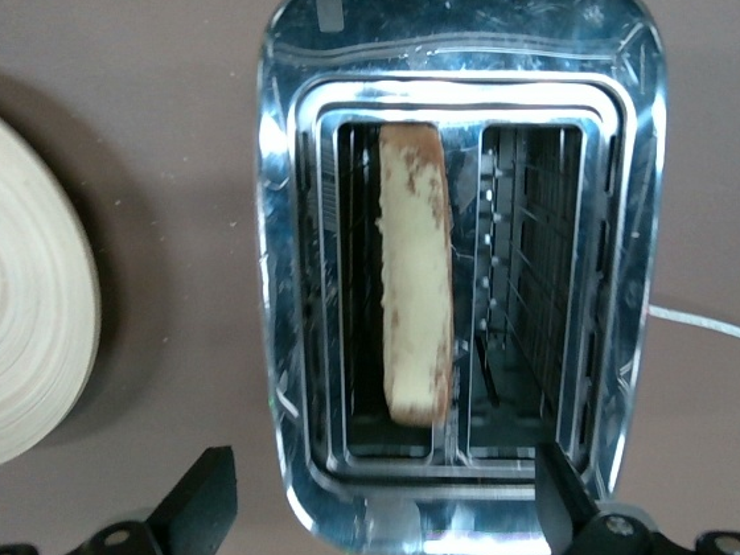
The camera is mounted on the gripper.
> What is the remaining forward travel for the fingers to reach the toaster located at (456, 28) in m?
0.027 metres
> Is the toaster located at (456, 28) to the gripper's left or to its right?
Right
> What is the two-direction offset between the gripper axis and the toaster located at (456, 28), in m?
Right by 0.024 metres / up by 0.140 metres
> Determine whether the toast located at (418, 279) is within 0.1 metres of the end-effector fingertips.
Yes
